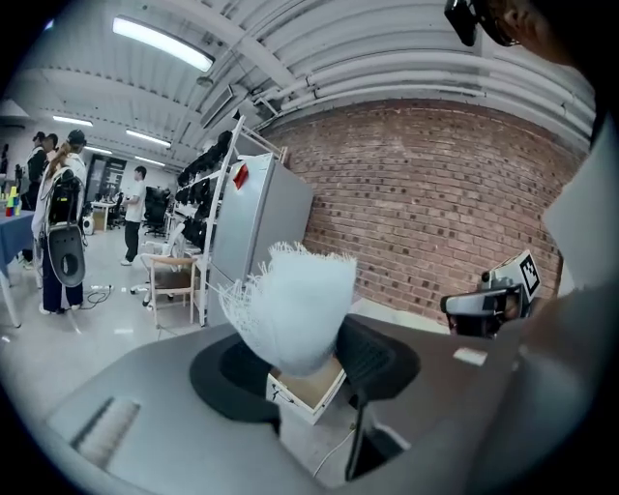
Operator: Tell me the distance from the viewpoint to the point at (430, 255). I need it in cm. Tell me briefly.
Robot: Approximately 79.0 cm.
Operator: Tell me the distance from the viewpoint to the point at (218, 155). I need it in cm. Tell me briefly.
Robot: Approximately 105.3 cm.
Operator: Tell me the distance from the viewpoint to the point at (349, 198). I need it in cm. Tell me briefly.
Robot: Approximately 112.7 cm.
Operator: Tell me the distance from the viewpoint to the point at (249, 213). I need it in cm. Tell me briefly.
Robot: Approximately 82.7 cm.
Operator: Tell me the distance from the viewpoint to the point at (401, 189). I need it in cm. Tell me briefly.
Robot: Approximately 90.9 cm.
